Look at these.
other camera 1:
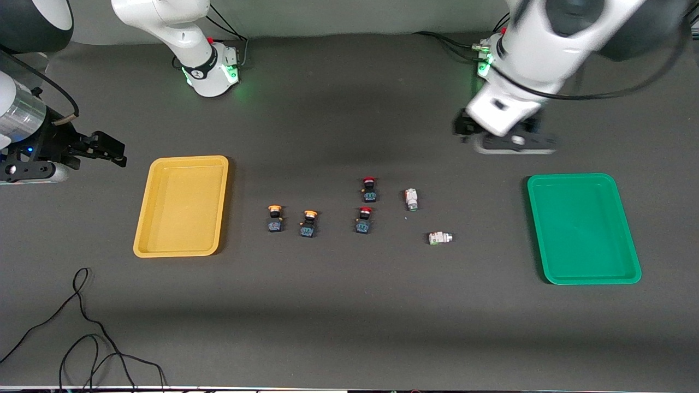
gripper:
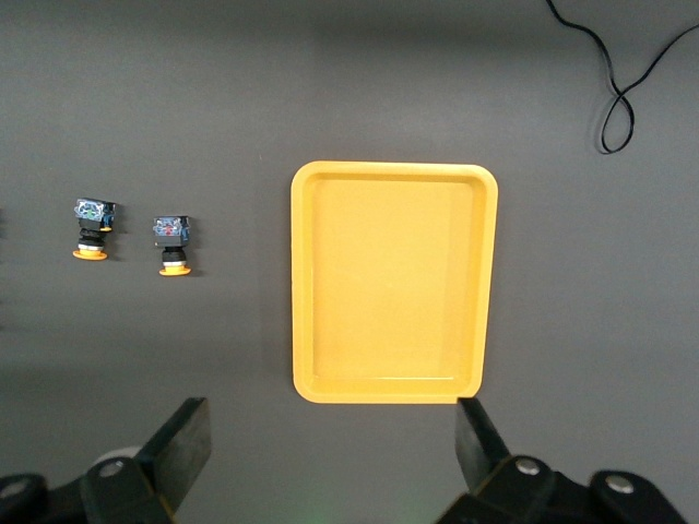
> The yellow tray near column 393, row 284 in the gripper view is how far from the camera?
593 mm
